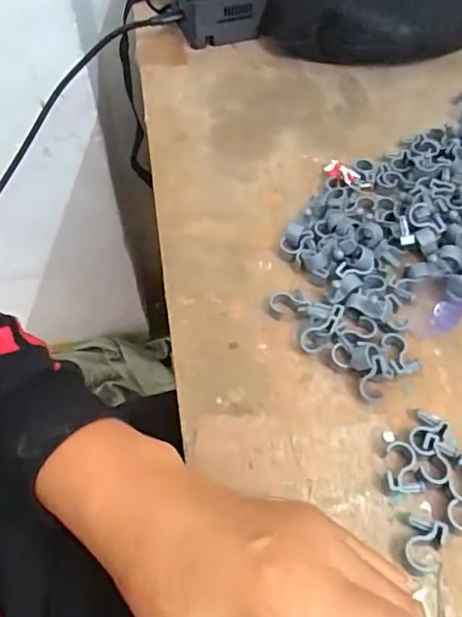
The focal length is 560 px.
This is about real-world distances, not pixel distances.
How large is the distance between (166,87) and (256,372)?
0.292m

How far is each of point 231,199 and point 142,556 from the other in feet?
0.832

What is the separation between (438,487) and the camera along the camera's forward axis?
28.0 centimetres

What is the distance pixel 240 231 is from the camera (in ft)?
1.252

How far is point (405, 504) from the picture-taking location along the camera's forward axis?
280 millimetres

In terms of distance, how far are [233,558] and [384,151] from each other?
32.7 centimetres

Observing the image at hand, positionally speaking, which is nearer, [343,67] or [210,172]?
[210,172]

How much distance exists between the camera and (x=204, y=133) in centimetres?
44.4

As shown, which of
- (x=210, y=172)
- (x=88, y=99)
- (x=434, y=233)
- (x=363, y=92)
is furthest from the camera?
(x=88, y=99)

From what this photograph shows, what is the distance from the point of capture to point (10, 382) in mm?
265

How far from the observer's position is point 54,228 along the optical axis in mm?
853

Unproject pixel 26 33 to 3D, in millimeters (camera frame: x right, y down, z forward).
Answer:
(-206, -276, 558)

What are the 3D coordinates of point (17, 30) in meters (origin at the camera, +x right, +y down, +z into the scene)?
(-0.213, -0.277, 0.552)

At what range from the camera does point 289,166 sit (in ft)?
1.373

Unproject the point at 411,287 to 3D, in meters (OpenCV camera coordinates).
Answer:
(0.112, -0.013, 0.343)

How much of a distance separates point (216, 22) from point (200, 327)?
0.324 metres

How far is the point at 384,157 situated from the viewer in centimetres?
41.9

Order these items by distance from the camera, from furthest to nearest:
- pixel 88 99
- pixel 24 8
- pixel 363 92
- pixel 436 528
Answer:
pixel 88 99 → pixel 24 8 → pixel 363 92 → pixel 436 528

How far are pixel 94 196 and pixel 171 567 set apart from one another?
66.4 cm

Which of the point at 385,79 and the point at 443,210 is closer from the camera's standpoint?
the point at 443,210

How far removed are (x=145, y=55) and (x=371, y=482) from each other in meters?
0.427

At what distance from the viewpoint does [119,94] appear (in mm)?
768
